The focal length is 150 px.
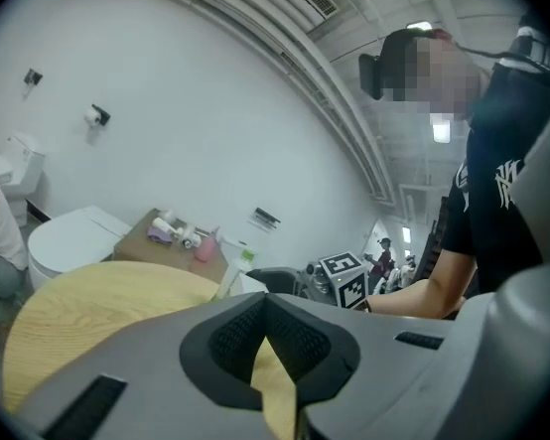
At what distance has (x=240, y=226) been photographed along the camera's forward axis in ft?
4.362

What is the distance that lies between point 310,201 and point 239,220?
2.779ft

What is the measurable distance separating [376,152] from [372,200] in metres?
1.250

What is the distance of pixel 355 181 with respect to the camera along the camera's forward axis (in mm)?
2124

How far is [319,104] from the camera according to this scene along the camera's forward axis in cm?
131.9

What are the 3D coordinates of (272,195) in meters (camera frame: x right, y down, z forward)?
(-0.023, -0.237, 1.424)

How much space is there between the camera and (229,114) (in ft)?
3.357

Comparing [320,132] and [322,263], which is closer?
[322,263]

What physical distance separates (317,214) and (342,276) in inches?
65.56

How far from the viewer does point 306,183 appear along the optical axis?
5.279 feet

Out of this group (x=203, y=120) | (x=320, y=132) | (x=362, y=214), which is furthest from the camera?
(x=362, y=214)

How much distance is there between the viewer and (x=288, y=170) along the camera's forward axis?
1448 millimetres

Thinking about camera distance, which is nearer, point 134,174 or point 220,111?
point 134,174

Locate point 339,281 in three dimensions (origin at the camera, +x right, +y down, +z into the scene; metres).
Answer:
(0.094, 0.090, 0.205)

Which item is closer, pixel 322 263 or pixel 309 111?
pixel 322 263

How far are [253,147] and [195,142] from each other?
483mm

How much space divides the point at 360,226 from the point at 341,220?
2.335 feet

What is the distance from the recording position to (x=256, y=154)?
1.237m

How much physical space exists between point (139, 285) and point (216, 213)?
0.990 metres

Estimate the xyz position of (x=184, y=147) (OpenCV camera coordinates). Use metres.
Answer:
(-0.657, -0.531, 0.922)

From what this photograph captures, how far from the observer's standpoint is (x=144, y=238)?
52.5cm

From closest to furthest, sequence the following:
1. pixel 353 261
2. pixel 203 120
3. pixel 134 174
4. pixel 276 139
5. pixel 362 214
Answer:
1. pixel 353 261
2. pixel 134 174
3. pixel 203 120
4. pixel 276 139
5. pixel 362 214

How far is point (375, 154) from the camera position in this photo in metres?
1.566
